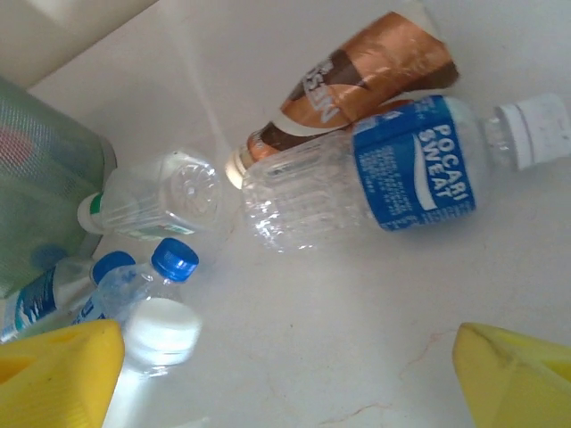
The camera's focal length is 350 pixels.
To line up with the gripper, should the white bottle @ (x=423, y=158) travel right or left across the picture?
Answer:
Left.
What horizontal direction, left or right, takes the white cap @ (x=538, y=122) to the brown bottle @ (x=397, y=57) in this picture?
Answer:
Left.
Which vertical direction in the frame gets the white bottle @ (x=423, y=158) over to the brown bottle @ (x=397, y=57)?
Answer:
Up.
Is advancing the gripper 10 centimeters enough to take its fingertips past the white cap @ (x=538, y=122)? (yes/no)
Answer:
Yes.
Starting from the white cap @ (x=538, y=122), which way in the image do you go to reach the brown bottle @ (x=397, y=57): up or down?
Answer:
Up.
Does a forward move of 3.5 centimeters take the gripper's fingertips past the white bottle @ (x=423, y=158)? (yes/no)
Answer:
No.
